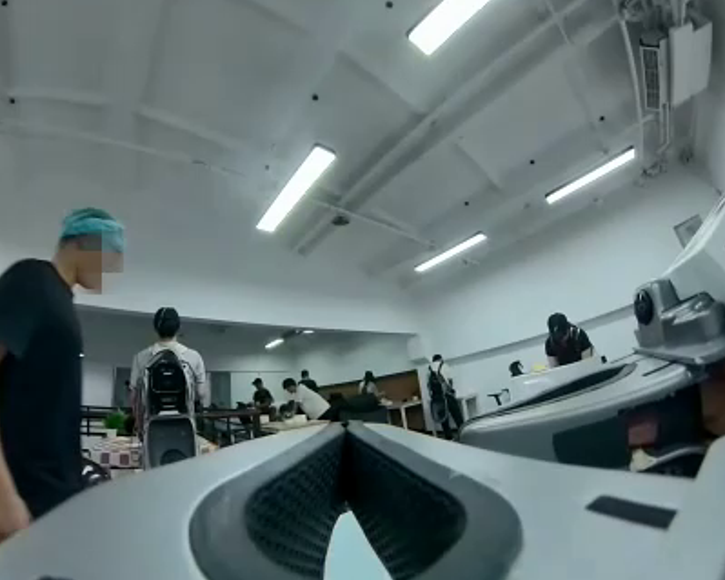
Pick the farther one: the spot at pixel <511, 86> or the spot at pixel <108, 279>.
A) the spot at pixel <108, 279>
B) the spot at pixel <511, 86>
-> A
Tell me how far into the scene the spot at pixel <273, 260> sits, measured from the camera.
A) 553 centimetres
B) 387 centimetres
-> B
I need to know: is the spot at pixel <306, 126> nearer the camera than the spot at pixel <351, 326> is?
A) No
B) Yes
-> B
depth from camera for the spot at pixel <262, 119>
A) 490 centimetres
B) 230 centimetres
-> B
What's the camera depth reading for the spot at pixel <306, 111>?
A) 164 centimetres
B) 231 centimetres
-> B
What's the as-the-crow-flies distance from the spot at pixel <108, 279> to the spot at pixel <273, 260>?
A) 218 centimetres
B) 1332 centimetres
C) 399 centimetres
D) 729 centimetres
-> A
